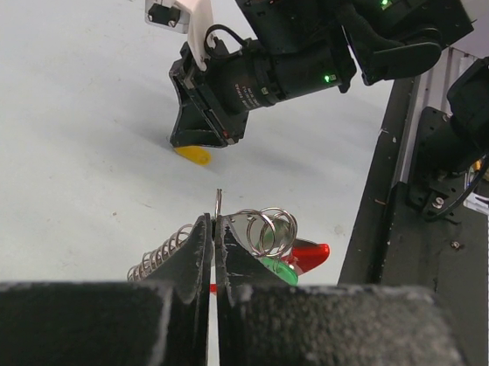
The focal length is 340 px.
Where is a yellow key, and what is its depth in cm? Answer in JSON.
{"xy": [195, 154], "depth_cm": 43.0}
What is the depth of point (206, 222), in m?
0.135
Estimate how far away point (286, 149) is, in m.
0.456
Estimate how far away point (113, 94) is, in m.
0.464
